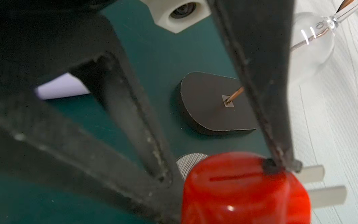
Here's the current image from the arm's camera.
Prompt: Compare the depth of the surface at (x=16, y=206) and the surface at (x=184, y=217); which is closer to the camera? Answer in JSON.
Response: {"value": "surface at (x=184, y=217)"}

Prompt: Compare the depth of the surface at (x=327, y=141) and the surface at (x=101, y=198); which is closer to the camera? Answer in JSON.
Response: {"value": "surface at (x=101, y=198)"}

Prompt: Compare the depth of the surface at (x=219, y=162) and the surface at (x=344, y=209); which is closer to the camera? Answer in JSON.
Response: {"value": "surface at (x=219, y=162)"}

